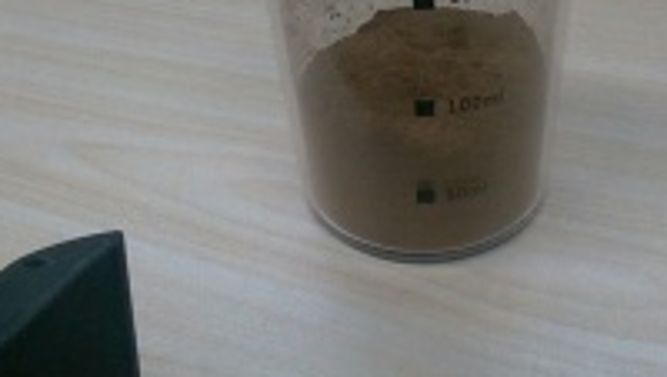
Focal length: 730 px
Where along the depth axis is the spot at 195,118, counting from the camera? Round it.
25 centimetres
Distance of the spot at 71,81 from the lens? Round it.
27 centimetres
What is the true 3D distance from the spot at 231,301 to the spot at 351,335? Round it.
3 centimetres
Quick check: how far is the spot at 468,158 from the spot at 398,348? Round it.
5 centimetres
